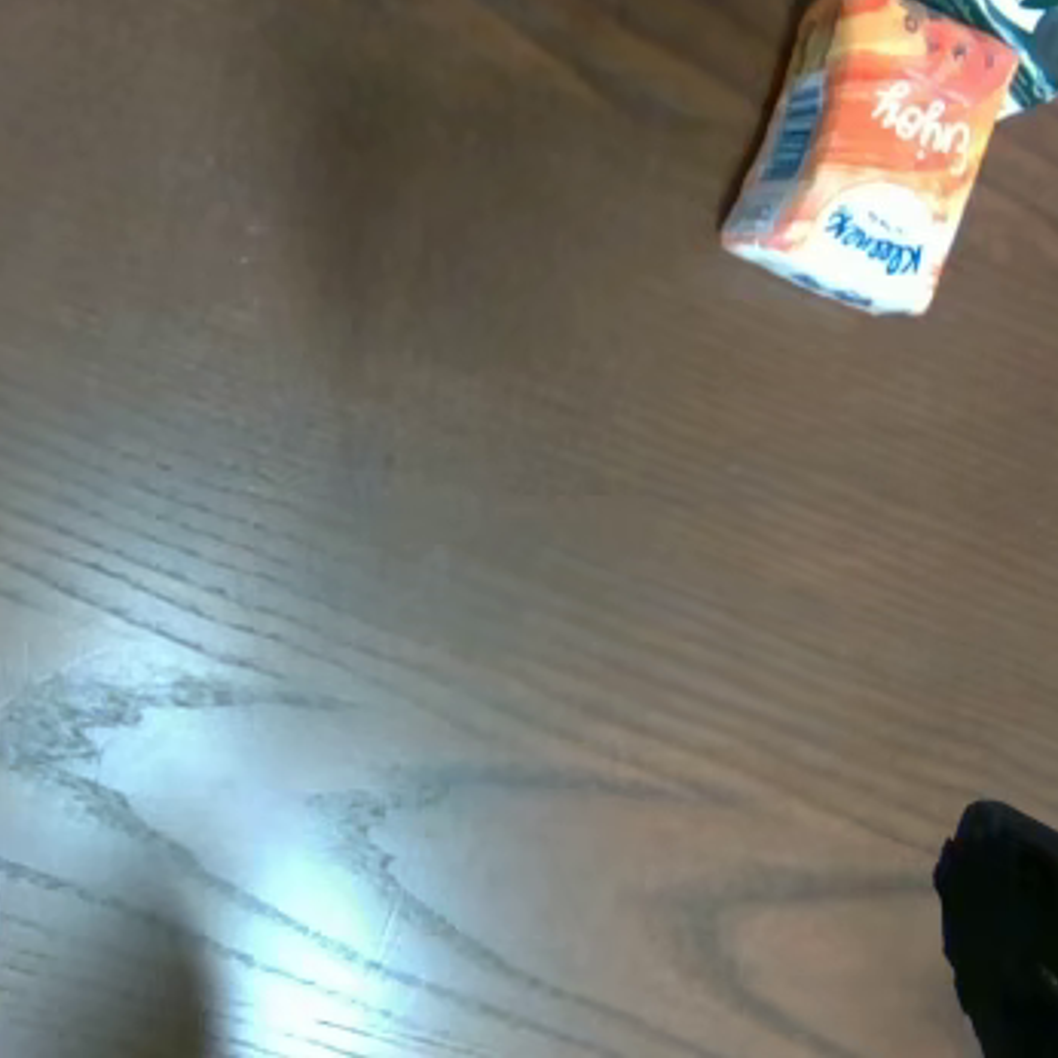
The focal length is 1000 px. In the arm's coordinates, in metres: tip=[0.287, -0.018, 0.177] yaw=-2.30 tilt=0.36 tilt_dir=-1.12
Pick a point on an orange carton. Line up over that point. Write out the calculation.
Orange carton: pixel (848, 215)
Where the gripper would land: (355, 551)
Offset right in the picture ≈ 0.123 m
Offset up in the picture ≈ 0.091 m
Picture right, in the arm's axes = (cos(yaw), sin(yaw)) = (cos(-2.30), sin(-2.30)) = (-0.666, -0.746)
Picture up, in the arm's axes = (-sin(yaw), cos(yaw)) = (0.746, -0.666)
Move = offset right · picture right + offset up · picture up = 0.123 · (-0.666, -0.746) + 0.091 · (0.746, -0.666) = (-0.014, -0.152) m
New position = tip + move = (0.287, -0.018) + (-0.014, -0.152) = (0.273, -0.170) m
Distance to move = √((-0.014)² + (-0.152)²) = 0.153 m
Lined up already (within 0.02 m)? 0.153 ≥ 0.02, so no
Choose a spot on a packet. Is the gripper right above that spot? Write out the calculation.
Packet: pixel (1056, 4)
Where the gripper would land: (355, 551)
Offset right in the picture ≈ 0.179 m
Offset up in the picture ≈ 0.146 m
Picture right, in the arm's axes = (cos(yaw), sin(yaw)) = (cos(-2.30), sin(-2.30)) = (-0.666, -0.746)
Picture up, in the arm's axes = (-sin(yaw), cos(yaw)) = (0.746, -0.666)
Move = offset right · picture right + offset up · picture up = 0.179 · (-0.666, -0.746) + 0.146 · (0.746, -0.666) = (-0.010, -0.231) m
New position = tip + move = (0.287, -0.018) + (-0.010, -0.231) = (0.277, -0.249) m
Distance to move = √((-0.010)² + (-0.231)²) = 0.231 m
Lined up (within 0.02 m)? 0.231 ≥ 0.02, so no
